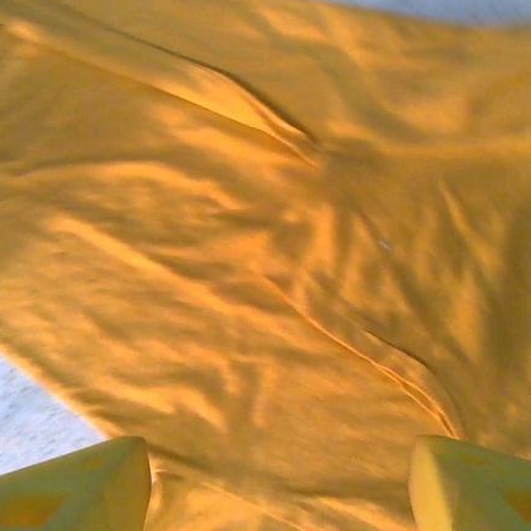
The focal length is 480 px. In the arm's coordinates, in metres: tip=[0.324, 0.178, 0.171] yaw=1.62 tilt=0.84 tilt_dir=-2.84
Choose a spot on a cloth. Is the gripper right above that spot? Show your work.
Cloth: pixel (291, 237)
Spot straight below the gripper: (363, 456)
Offset right in the picture: about -0.032 m
Offset up in the picture: about 0.121 m
Picture right, in the arm's axes = (cos(yaw), sin(yaw)) = (cos(1.62), sin(1.62)) = (-0.049, 0.999)
Picture up, in the arm's axes = (-sin(yaw), cos(yaw)) = (-0.999, -0.049)
Move = offset right * picture right + offset up * picture up = -0.032 * (-0.049, 0.999) + 0.121 * (-0.999, -0.049) = (-0.119, -0.038) m
New position = tip + move = (0.324, 0.178) + (-0.119, -0.038) = (0.205, 0.140) m
Length of the move = sqrt((-0.119)^2 + (-0.038)^2) = 0.125 m
Lined up (within 0.02 m)? 0.125 >= 0.02, so no
